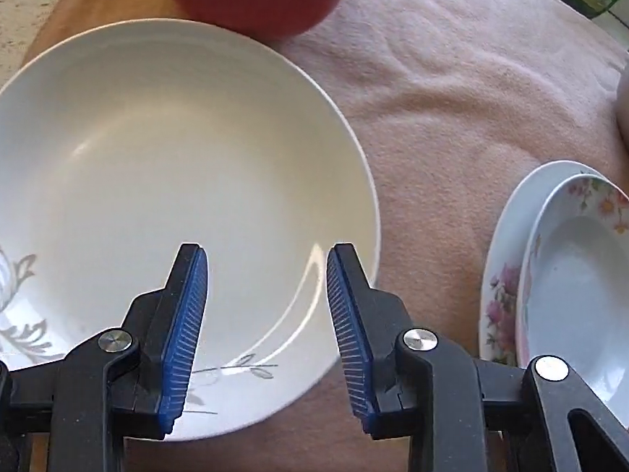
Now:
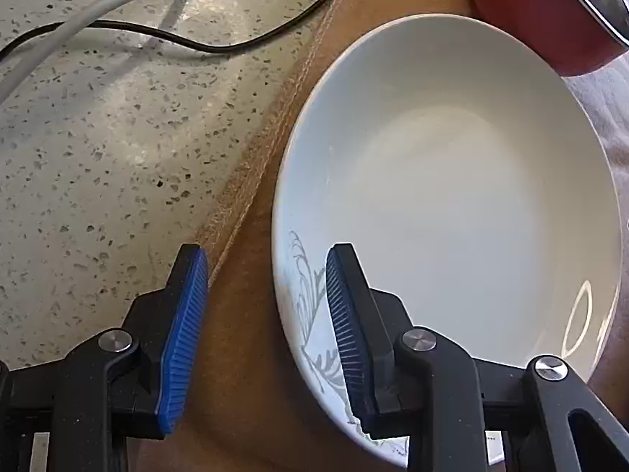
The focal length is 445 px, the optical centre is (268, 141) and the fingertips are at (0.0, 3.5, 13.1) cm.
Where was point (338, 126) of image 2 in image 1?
[15, 146]
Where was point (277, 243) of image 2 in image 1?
out of view
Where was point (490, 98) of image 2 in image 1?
[195, 85]
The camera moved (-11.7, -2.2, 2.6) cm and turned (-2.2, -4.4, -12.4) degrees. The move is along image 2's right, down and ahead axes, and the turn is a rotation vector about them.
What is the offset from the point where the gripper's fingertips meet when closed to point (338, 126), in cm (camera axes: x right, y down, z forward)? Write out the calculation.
Match in image 1: (15, 146)
Lens distortion: too large to triangulate
Depth by eye ≈ 15.2 cm
Right of the camera = (x − centre x) × depth ÷ focal length = (338 − 268) × 15.2 ÷ 445 = 2.4 cm
Down from the camera = (y − centre y) × depth ÷ focal length = (126 − 141) × 15.2 ÷ 445 = -0.5 cm
From the fingertips = (right, down, depth) − fingertips = (2.4, -0.5, 15.2) − (0.0, 3.5, 13.1) = (2.4, -4.0, 2.1) cm
Between the fingers? no
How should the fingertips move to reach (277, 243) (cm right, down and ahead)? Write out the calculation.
Match in image 1: out of view, so can't triangulate
Depth by eye ≈ 12.4 cm
Right of the camera = (x − centre x) × depth ÷ focal length = (277 − 268) × 12.4 ÷ 445 = 0.3 cm
Down from the camera = (y − centre y) × depth ÷ focal length = (243 − 141) × 12.4 ÷ 445 = 2.8 cm
From the fingertips = (right, down, depth) − fingertips = (0.3, 2.8, 12.4) − (0.0, 3.5, 13.1) = (0.3, -0.7, -0.7) cm
Between the fingers? yes
